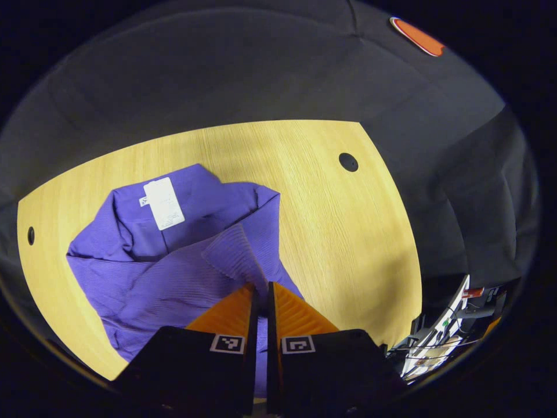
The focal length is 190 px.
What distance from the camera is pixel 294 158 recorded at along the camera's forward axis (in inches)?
15.27

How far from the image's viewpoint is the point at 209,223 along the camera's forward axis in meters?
0.30

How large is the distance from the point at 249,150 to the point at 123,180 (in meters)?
0.28

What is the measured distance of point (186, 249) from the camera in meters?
0.26

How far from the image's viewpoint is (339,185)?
1.314 feet

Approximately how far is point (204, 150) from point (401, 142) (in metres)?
0.53

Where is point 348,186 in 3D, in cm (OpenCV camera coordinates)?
(16.3, -6.0, 40.7)

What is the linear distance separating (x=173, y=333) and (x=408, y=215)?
2.176 feet

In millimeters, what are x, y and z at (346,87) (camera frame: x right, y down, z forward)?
(138, -266, 269)

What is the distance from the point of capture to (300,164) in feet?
1.27

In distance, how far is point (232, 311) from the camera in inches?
3.67

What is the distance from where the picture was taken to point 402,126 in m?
0.39

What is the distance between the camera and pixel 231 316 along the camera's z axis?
87mm

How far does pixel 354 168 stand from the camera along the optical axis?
1.410 ft

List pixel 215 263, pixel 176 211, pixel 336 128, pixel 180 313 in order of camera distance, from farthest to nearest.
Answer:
pixel 336 128 → pixel 176 211 → pixel 180 313 → pixel 215 263

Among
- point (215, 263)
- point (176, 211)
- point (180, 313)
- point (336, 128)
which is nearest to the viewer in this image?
point (215, 263)

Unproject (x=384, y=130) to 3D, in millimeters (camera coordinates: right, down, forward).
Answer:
(330, -268, 452)

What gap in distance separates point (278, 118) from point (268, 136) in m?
0.06

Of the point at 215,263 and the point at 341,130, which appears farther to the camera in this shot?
the point at 341,130

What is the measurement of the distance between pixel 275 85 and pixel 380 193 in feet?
1.25

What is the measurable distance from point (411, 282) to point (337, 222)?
15.80 inches

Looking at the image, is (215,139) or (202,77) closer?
(202,77)

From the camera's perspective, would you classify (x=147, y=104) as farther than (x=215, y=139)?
No
